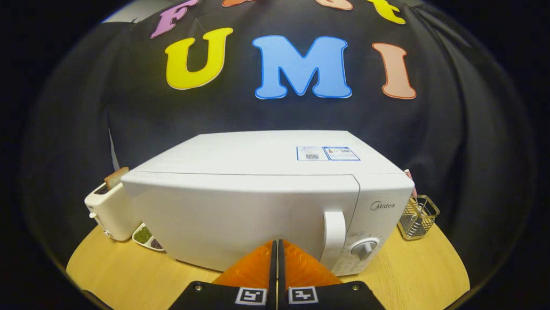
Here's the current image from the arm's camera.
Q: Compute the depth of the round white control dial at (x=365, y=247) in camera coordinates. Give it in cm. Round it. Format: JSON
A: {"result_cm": 17}
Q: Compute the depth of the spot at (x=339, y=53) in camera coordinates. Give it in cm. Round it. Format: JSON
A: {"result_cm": 50}
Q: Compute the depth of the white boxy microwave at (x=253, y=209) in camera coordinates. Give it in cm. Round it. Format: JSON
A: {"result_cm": 16}
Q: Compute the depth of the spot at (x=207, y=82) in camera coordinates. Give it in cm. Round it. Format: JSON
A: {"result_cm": 57}
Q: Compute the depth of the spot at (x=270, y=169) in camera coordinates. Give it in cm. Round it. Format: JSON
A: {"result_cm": 19}
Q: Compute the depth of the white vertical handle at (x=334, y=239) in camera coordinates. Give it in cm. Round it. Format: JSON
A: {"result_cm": 14}
